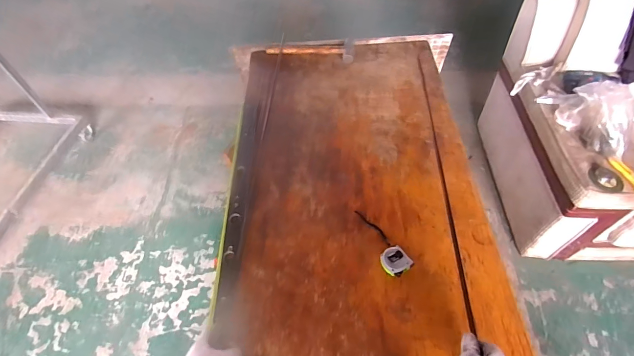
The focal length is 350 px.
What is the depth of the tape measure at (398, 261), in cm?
77.1
